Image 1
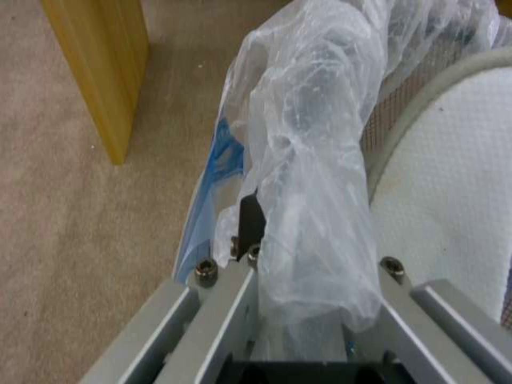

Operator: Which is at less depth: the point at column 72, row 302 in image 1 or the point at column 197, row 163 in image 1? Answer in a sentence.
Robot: Measured from the camera, the closer of the point at column 72, row 302 in image 1 and the point at column 197, row 163 in image 1 is the point at column 72, row 302 in image 1.
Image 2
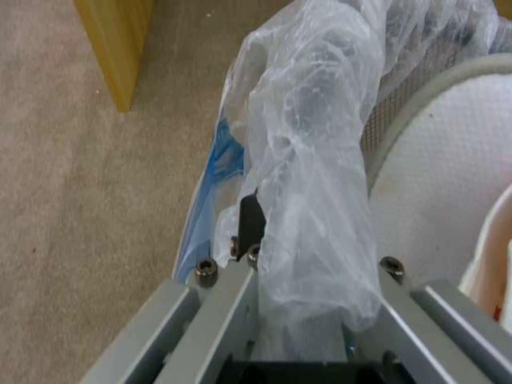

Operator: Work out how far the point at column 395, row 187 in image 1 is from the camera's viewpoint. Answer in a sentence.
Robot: The distance from the camera to the point at column 395, row 187 in image 1 is 165 millimetres.
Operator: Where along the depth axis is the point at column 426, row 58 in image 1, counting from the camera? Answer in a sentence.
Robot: The camera sees the point at column 426, row 58 in image 1 at a depth of 152 millimetres.
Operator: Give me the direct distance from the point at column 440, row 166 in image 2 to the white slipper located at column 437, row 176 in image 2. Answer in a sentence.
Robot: In the real scene, the point at column 440, row 166 in image 2 and the white slipper located at column 437, row 176 in image 2 are separated by 5 millimetres, point to point.
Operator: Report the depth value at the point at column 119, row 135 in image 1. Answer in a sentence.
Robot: The estimated depth of the point at column 119, row 135 in image 1 from the camera is 578 millimetres.
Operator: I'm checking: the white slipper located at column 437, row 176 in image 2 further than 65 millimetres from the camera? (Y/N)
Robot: Y
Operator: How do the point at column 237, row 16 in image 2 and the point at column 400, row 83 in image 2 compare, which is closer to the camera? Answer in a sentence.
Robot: The point at column 237, row 16 in image 2 and the point at column 400, row 83 in image 2 differ in depth, and the closer of them is the point at column 400, row 83 in image 2.
